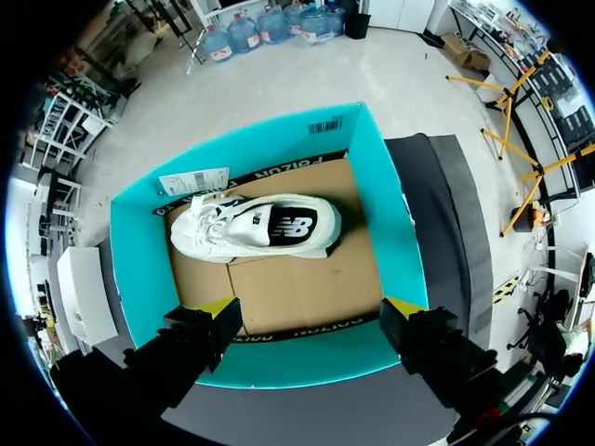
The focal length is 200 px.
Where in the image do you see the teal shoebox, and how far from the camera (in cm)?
(279, 367), 19.3 cm

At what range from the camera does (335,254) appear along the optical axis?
0.314 m

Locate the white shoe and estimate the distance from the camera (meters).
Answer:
(256, 228), 0.229 meters

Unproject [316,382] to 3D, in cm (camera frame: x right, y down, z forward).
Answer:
(0.5, 15.7, 15.4)

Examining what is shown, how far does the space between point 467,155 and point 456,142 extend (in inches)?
47.93

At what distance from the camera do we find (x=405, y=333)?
0.077 m

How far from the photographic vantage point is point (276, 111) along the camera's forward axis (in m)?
1.204

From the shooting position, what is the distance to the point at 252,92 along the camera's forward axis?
48.67 inches

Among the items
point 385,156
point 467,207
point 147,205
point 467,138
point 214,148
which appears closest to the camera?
point 385,156

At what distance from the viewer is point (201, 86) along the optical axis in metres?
1.294

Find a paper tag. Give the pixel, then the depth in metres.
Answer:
(192, 181), 0.254 metres

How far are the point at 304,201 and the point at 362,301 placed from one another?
0.631 ft

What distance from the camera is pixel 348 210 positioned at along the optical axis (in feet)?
1.046

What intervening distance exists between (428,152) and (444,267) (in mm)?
233

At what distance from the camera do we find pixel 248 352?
24.2 cm

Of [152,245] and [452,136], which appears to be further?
[452,136]

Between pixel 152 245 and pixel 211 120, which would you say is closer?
pixel 152 245

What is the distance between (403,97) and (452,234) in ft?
4.691

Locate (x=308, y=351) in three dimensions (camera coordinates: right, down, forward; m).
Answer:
(-0.004, 0.165, 0.224)

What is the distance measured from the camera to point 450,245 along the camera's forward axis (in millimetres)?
309
